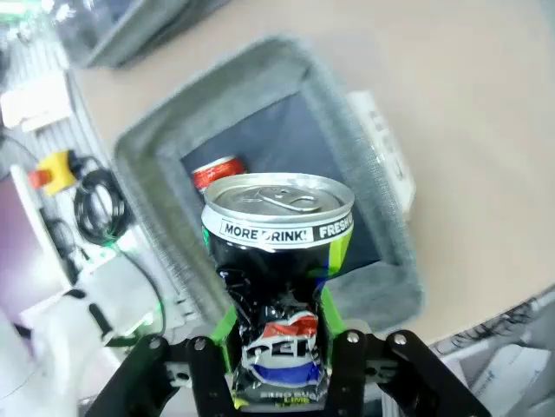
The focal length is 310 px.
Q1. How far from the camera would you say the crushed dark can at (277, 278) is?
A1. 4.3 inches

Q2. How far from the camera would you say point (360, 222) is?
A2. 12.7 inches

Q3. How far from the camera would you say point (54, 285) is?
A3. 23.7 inches

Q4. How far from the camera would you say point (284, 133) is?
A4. 12.5 inches

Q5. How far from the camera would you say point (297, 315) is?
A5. 4.4 inches

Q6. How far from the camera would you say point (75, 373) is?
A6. 13.7 inches

